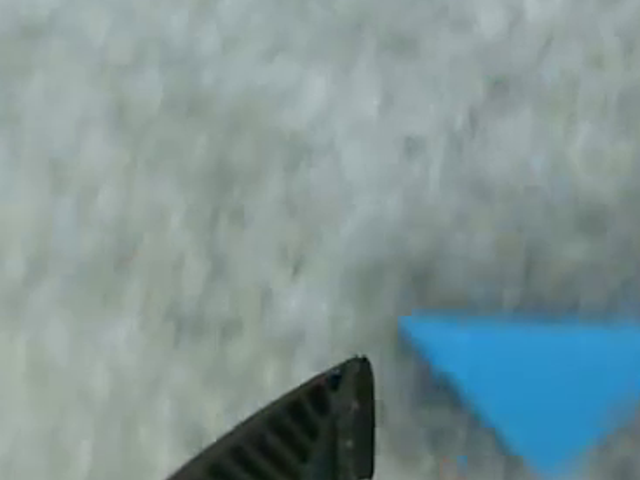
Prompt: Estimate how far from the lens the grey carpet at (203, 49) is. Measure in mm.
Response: approx. 137 mm

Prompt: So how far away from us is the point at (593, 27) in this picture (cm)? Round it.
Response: approx. 13 cm

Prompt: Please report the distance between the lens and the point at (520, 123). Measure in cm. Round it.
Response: approx. 14 cm

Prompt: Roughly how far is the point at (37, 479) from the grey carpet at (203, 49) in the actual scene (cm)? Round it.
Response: approx. 8 cm

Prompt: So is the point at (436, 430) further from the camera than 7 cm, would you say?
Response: yes

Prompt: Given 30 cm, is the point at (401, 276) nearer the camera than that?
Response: yes

